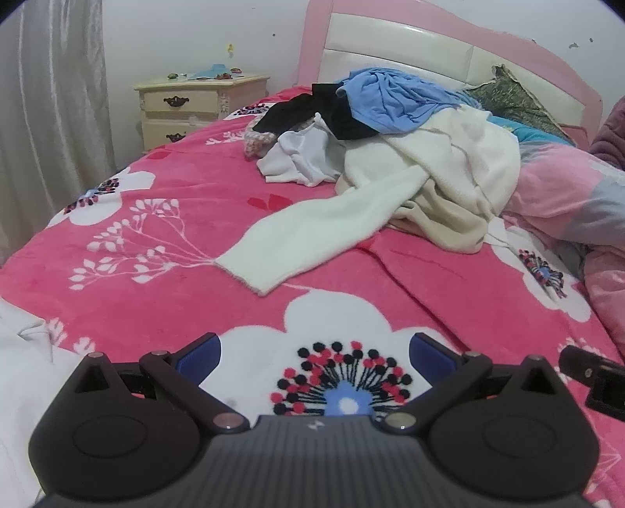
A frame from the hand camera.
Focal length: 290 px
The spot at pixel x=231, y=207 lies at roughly 39.6 cm from the camera.
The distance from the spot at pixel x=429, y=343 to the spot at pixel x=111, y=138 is 151.0 cm.
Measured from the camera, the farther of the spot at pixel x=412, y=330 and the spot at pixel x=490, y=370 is the spot at pixel x=412, y=330.
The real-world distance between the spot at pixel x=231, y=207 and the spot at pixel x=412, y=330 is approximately 28.9 cm.
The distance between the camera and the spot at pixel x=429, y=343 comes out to 12.0 cm.
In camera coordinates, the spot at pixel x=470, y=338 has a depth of 26.9 cm.
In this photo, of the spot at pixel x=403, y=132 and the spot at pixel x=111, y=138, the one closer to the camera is the spot at pixel x=403, y=132.
